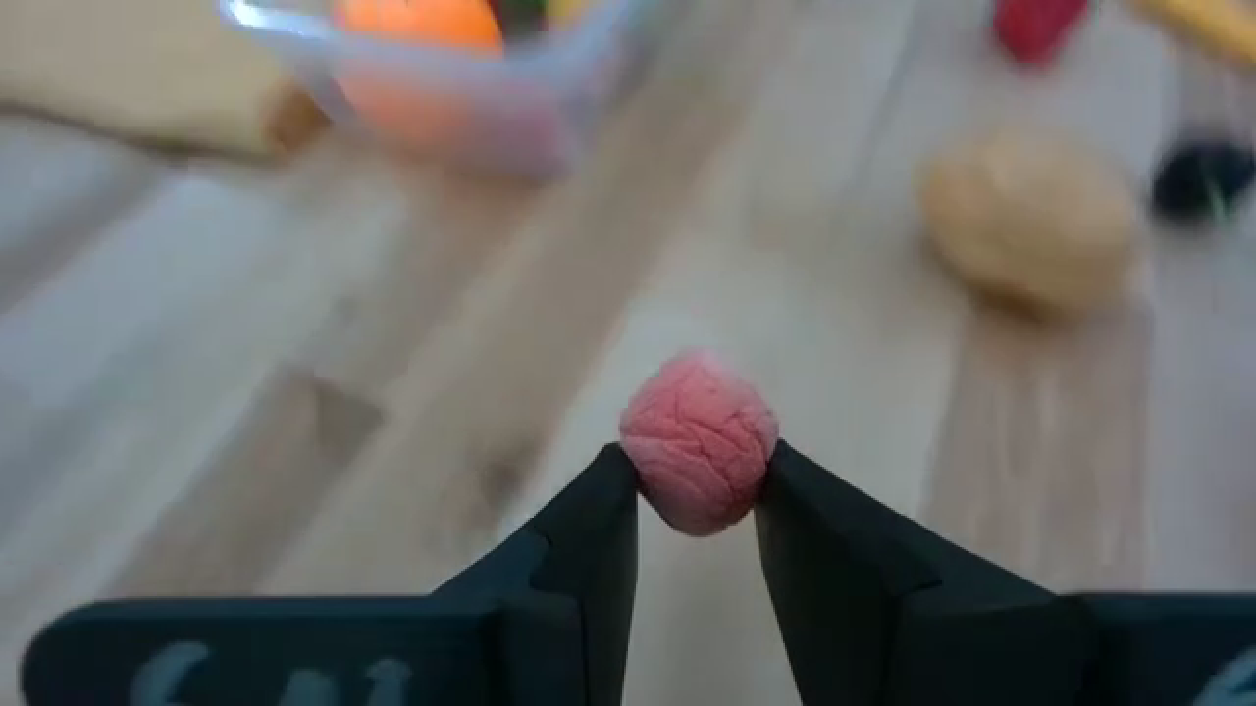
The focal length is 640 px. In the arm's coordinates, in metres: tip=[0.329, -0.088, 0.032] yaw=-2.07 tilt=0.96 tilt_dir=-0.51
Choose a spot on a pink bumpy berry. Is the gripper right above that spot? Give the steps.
Pink bumpy berry: pixel (699, 442)
Going straight down, the gripper lands at: (693, 470)
Error right in the picture ≈ -0.001 m
Error up in the picture ≈ -0.003 m
Picture right, in the arm's axes = (cos(yaw), sin(yaw)) = (cos(-2.07), sin(-2.07)) = (-0.479, -0.878)
Picture up, in the arm's axes = (-sin(yaw), cos(yaw)) = (0.878, -0.479)
Move = error right × picture right + error up × picture up = -0.001 × (-0.479, -0.878) + (-0.003) × (0.878, -0.479) = (-0.002, 0.002) m
Target = tip + move = (0.329, -0.088) + (-0.002, 0.002) = (0.327, -0.086) m
Distance to move = √((-0.002)² + 0.002²) = 0.003 m
Lined up (within 0.02 m)? 0.003 < 0.02, so yes
